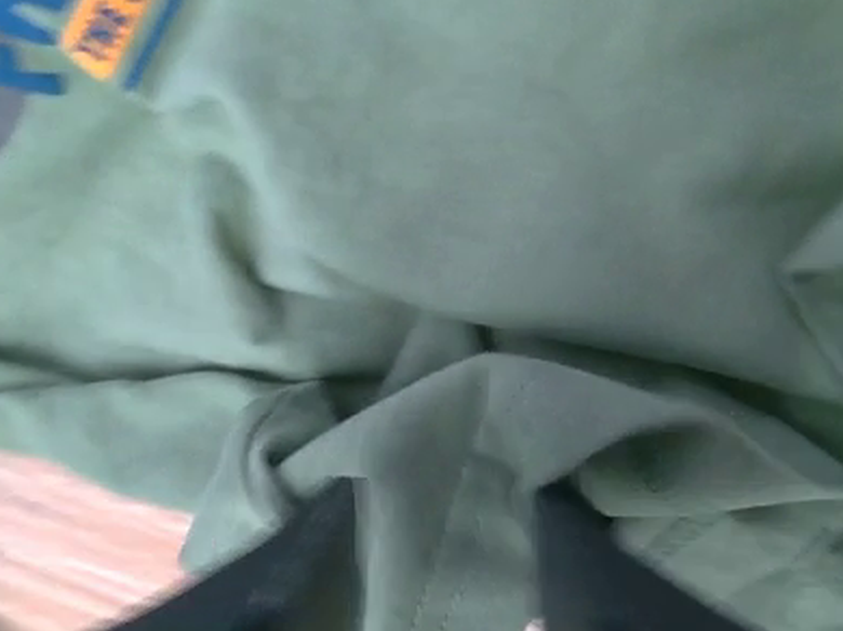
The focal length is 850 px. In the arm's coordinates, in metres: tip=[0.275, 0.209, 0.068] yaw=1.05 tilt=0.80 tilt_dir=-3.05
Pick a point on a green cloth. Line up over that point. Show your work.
Green cloth: pixel (710, 202)
Spot straight below the gripper: (461, 486)
Offset right in the picture ~ 0.029 m
Offset up in the picture ~ 0.051 m
Picture right, in the arm's axes = (cos(yaw), sin(yaw)) = (cos(1.05), sin(1.05)) = (0.498, 0.867)
Picture up, in the arm's axes = (-sin(yaw), cos(yaw)) = (-0.867, 0.498)
Move = offset right * picture right + offset up * picture up = 0.029 * (0.498, 0.867) + 0.051 * (-0.867, 0.498) = (-0.030, 0.051) m
Target = tip + move = (0.275, 0.209) + (-0.030, 0.051) = (0.245, 0.260) m
Length of the move = sqrt((-0.030)**2 + 0.051**2) = 0.059 m
Lined up before moving (within 0.02 m)? 0.059 >= 0.02, so no
